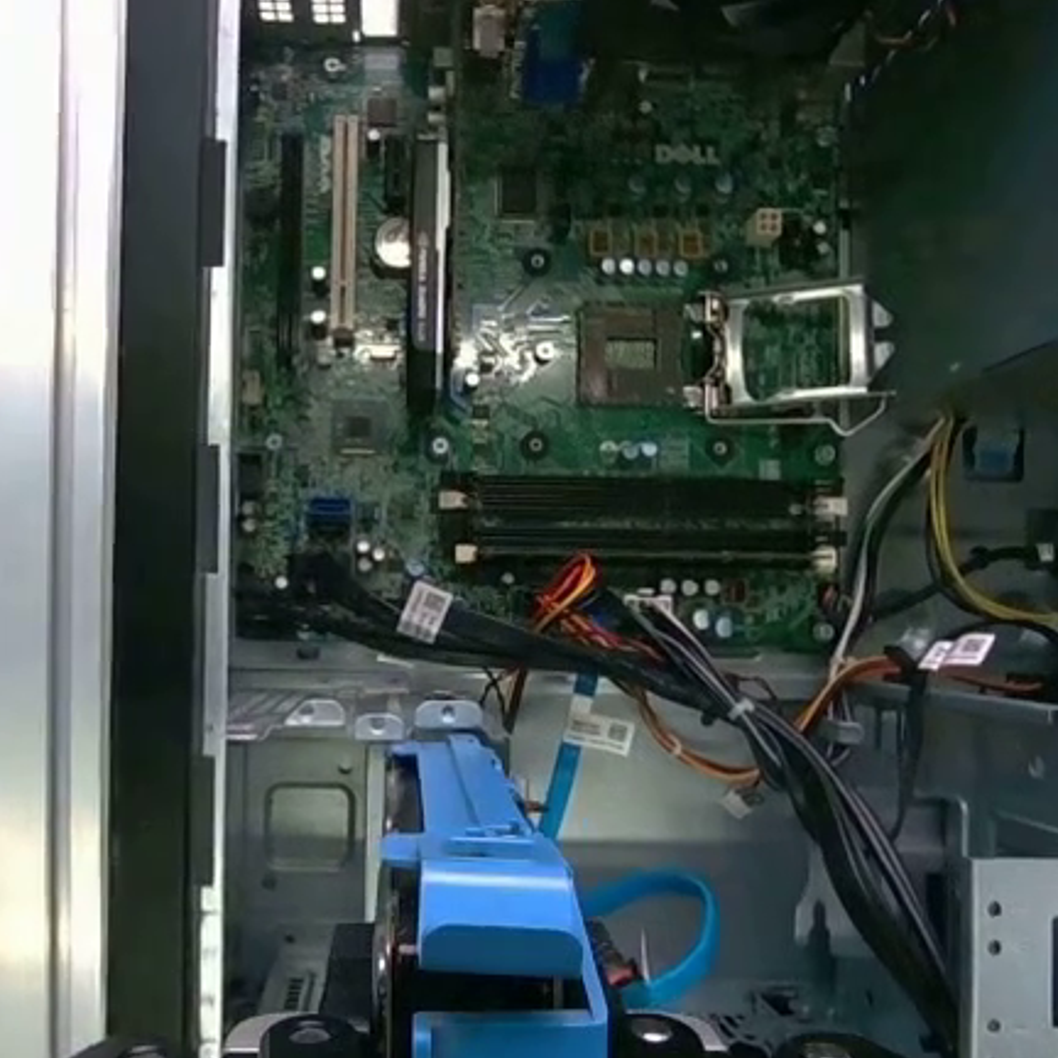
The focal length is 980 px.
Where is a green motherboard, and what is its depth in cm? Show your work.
Pixel: (615, 192)
Edge pixels: (533, 594), (545, 63)
Span in pixels = √((545 - 533)² + (594 - 63)²) = 531 px
Physical span ≈ 21.2 cm
Depth = focal length × physical span / span in pixels = 980 × 21.2 / 531 = 39.1 cm
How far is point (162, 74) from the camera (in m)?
0.233
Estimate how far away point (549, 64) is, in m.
0.382
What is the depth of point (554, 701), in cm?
39.7
